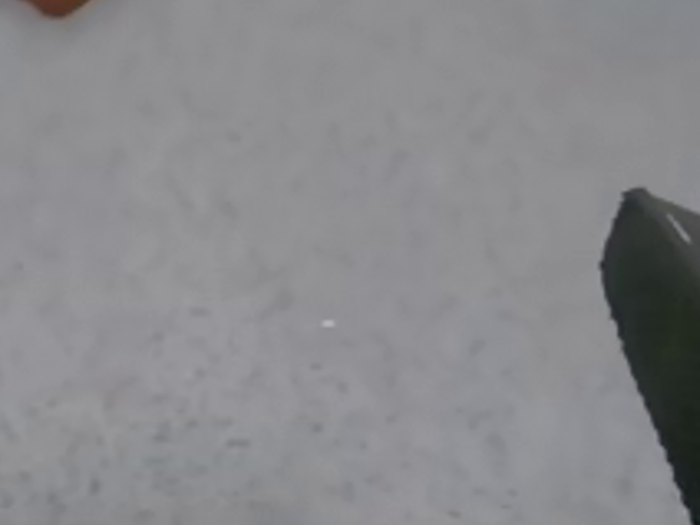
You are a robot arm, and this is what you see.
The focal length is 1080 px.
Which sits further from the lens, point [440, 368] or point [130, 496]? Point [440, 368]
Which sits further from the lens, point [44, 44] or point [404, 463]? Point [44, 44]
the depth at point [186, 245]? Around 49.1 cm
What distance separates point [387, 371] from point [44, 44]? Around 26.1 cm
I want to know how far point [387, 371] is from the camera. Around 46.6 cm
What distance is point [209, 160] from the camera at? Around 52.8 cm
